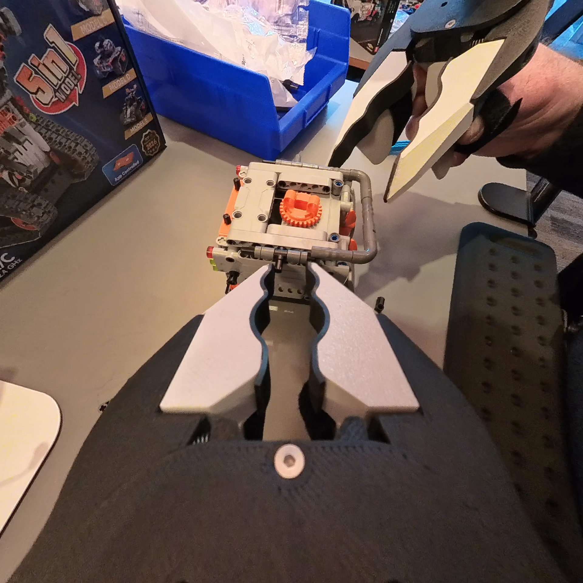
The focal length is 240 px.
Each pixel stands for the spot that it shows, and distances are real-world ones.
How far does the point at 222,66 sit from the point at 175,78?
0.284 ft

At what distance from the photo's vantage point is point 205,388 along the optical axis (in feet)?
0.221

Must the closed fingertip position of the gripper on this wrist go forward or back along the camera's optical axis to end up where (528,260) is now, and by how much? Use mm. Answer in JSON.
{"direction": "forward", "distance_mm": 115}

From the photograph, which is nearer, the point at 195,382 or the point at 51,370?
the point at 195,382

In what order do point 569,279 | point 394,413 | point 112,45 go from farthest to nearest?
point 569,279, point 112,45, point 394,413

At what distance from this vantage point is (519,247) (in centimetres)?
27.4

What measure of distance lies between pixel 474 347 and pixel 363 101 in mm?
226

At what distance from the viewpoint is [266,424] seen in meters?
0.200

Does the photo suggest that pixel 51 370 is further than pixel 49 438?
Yes

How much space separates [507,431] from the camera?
0.190 metres

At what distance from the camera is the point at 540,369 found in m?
0.213

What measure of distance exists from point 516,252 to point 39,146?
482mm

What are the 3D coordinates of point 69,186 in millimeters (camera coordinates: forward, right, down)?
(252, -229, -108)

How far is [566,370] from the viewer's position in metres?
0.213

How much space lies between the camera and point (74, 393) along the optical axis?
20.1 cm

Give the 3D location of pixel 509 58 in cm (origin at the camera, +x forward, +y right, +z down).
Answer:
(13.4, 12.0, -12.7)

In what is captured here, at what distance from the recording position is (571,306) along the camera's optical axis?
24.3 centimetres

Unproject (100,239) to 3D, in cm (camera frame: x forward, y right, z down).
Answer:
(26.8, -20.8, -5.7)

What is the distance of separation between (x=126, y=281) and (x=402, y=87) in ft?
0.963

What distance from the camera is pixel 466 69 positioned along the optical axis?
0.479ft

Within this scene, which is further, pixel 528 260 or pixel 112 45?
pixel 528 260

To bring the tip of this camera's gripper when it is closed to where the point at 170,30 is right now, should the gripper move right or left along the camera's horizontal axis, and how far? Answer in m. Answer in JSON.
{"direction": "left", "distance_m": 0.131}

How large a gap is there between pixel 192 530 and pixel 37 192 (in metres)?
0.321

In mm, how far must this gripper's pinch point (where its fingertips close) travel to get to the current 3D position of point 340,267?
31

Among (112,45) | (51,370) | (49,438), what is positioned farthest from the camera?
(112,45)

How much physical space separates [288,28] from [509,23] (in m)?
0.327

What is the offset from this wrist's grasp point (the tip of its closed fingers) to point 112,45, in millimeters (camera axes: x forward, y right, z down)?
(78, -169, -216)
